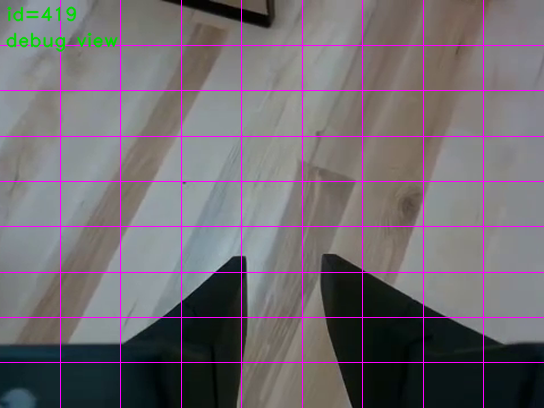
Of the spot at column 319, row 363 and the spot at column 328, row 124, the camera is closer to the spot at column 319, row 363.
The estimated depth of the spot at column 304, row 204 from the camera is 247 mm.
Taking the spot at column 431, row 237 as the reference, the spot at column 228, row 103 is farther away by 39 mm.
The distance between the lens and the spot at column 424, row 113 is 261 mm.
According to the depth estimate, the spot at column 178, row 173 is 260 mm from the camera.
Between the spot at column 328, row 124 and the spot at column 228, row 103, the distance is 76 mm.
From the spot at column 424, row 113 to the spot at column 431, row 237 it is 87 mm.
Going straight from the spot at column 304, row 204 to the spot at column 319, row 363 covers 99 mm.
